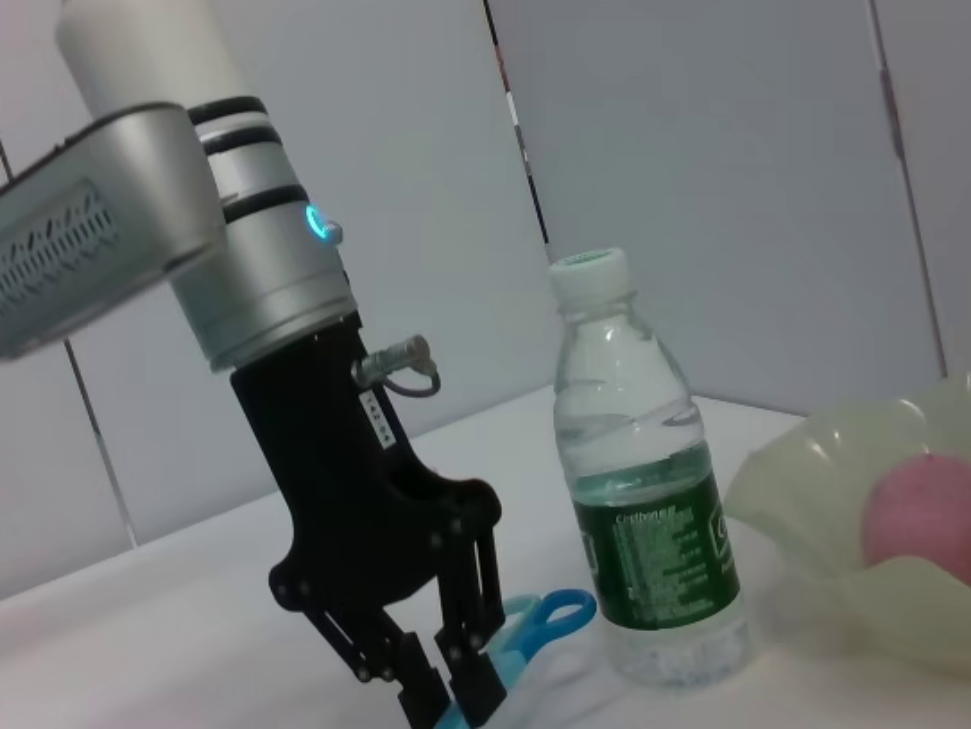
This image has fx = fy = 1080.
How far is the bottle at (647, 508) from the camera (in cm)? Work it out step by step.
Actual span ≈ 17.8 cm
Opposite edges: (585, 253), (691, 684)
Span in pixels = sqrt((691 - 585)^2 + (684 - 253)^2) = 444 px
Distance from the camera = focal length * actual span / span in pixels = 1080 * 17.8 / 444 = 43.3 cm
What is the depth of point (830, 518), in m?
0.499
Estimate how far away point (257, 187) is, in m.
0.363
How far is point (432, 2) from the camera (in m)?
0.895
